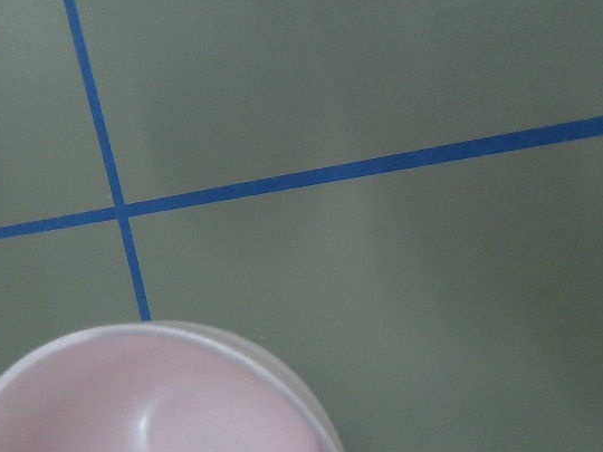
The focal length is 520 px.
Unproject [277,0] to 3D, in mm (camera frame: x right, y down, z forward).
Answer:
(-15, -143, 332)

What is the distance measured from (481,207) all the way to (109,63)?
28.3cm

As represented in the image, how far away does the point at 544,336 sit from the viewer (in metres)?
0.301

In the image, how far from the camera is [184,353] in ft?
0.626

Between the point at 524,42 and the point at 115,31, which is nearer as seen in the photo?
the point at 524,42

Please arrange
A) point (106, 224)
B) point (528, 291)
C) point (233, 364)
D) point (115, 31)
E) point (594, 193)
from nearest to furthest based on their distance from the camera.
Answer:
1. point (233, 364)
2. point (594, 193)
3. point (528, 291)
4. point (115, 31)
5. point (106, 224)

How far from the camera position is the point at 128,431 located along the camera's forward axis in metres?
0.199

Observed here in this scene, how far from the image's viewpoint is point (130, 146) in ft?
1.283

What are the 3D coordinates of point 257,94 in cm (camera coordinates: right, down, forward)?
(-2.9, -8.8, 34.7)

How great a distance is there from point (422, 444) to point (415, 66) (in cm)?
24.2

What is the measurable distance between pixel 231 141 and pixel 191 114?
3.7 centimetres

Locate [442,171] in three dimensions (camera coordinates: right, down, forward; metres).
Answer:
(0.084, -0.033, 0.310)

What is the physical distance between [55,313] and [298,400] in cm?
35.6

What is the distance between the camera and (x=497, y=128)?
0.295 metres

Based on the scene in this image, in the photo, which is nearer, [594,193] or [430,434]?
[594,193]

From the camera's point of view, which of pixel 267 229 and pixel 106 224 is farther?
pixel 106 224

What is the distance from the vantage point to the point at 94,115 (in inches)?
15.70

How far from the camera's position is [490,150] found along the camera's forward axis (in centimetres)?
29.8

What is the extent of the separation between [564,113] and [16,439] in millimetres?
296

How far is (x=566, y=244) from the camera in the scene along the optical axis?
0.290m

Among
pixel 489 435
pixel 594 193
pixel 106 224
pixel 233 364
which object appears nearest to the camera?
pixel 233 364

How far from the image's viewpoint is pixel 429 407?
334 millimetres

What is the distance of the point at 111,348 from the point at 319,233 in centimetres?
18.4
